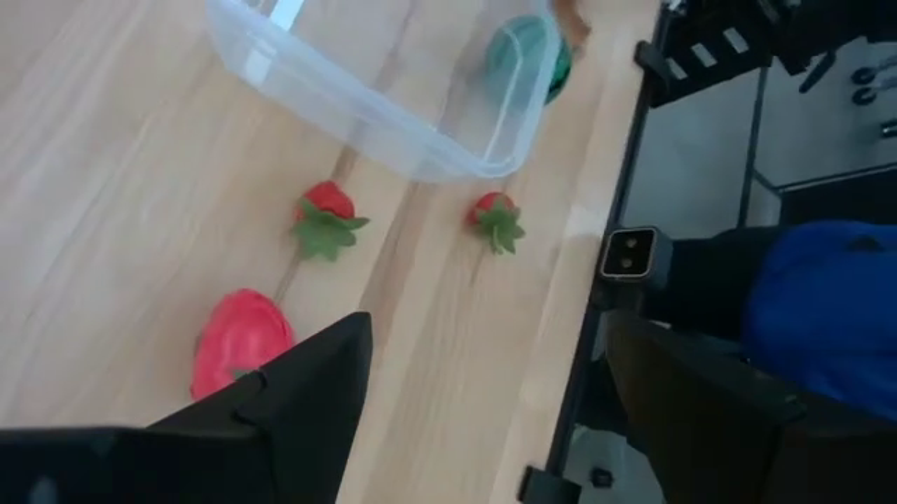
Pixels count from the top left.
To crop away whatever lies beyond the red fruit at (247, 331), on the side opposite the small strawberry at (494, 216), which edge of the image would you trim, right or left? left
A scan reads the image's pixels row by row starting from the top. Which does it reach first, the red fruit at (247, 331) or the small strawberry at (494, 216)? the small strawberry
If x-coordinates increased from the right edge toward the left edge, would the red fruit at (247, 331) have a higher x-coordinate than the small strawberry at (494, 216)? yes
